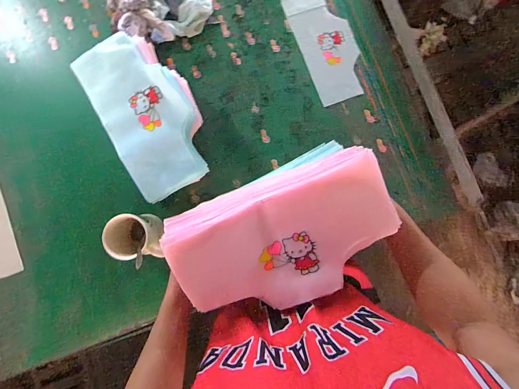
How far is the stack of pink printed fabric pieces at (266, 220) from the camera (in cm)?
41.9
